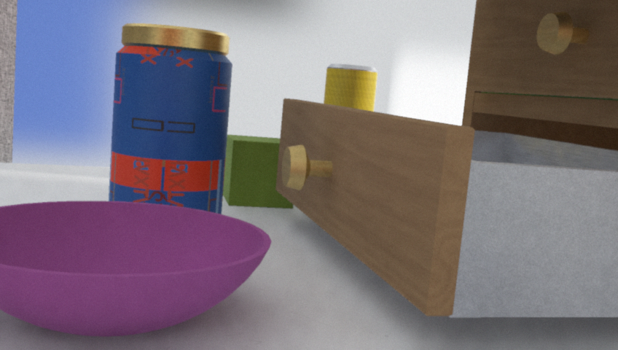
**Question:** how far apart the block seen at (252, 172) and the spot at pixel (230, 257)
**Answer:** Close to 10.0 inches.

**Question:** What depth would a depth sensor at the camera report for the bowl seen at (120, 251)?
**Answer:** The depth is 13.6 inches.

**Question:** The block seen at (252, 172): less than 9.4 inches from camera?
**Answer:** No.

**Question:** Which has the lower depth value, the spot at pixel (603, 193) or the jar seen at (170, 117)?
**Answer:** The spot at pixel (603, 193) is nearer.

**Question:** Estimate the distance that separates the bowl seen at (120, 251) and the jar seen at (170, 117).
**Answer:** Somewhere around 4.6 inches.

